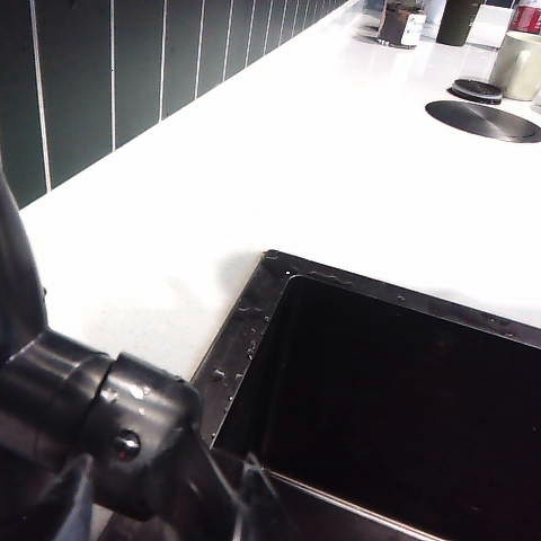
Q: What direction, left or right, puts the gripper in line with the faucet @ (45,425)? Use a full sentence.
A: Compared with the jaws, the faucet @ (45,425) is off to the left.
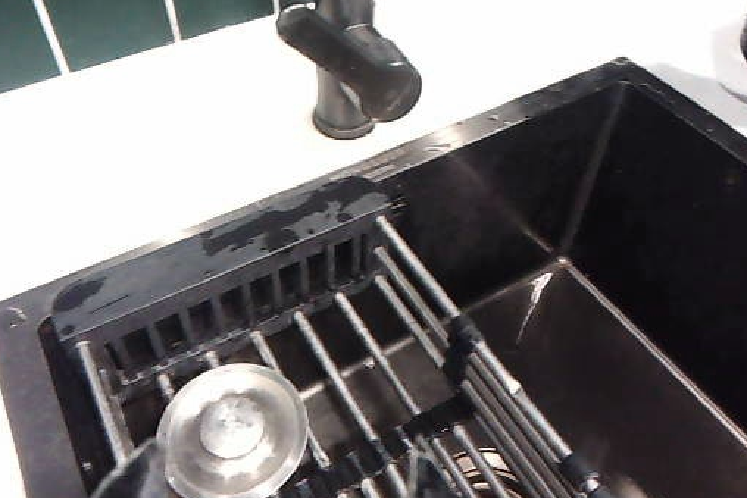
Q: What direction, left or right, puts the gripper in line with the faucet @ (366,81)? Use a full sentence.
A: Compared with the jaws, the faucet @ (366,81) is off to the right.
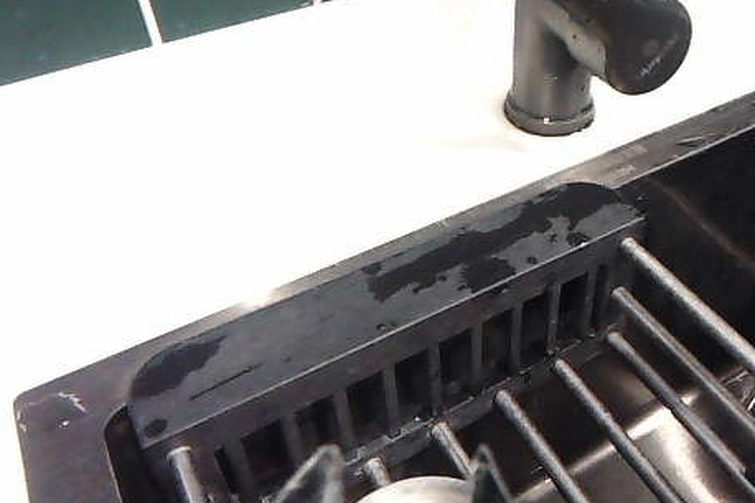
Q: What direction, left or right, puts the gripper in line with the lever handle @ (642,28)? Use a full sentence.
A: Compared with the jaws, the lever handle @ (642,28) is off to the right.
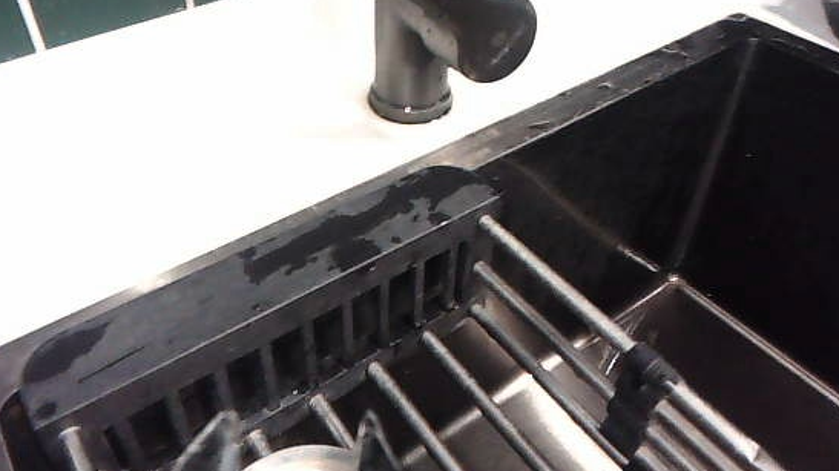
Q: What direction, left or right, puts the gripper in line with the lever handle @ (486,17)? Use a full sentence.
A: Compared with the jaws, the lever handle @ (486,17) is off to the right.
